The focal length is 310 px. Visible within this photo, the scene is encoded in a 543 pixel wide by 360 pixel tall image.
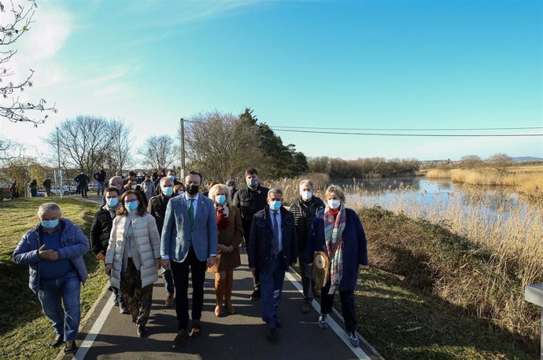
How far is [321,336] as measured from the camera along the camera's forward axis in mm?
3779

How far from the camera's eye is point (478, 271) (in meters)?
5.59

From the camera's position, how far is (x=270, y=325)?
12.3 ft

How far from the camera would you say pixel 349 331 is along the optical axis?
367cm

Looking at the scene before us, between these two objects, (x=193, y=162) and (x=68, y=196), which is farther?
(x=193, y=162)

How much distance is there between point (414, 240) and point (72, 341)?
21.0 feet

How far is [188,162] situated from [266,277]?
23.5 m

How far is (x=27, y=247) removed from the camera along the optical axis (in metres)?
3.37

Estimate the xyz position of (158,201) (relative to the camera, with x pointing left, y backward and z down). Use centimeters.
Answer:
(187, -512, 36)

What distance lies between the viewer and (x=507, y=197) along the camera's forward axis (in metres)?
9.62

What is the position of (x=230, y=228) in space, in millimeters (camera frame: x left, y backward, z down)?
(574, -4363, 685)

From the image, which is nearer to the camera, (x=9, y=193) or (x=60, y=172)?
(x=60, y=172)

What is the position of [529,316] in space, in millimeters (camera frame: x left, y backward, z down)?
(-4220, -5047, 2235)

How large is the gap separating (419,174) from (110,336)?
50.9 metres

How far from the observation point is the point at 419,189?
47.0ft

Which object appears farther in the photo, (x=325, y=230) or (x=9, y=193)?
(x=9, y=193)

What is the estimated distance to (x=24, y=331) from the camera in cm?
410

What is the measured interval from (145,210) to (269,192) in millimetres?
1628

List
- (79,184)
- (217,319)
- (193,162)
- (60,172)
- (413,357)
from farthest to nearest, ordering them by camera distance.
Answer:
(193,162) → (79,184) → (60,172) → (217,319) → (413,357)

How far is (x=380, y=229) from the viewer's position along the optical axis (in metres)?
7.55

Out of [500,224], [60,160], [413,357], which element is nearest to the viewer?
[413,357]

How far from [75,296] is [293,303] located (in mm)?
2915

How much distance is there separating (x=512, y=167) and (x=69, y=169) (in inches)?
2140
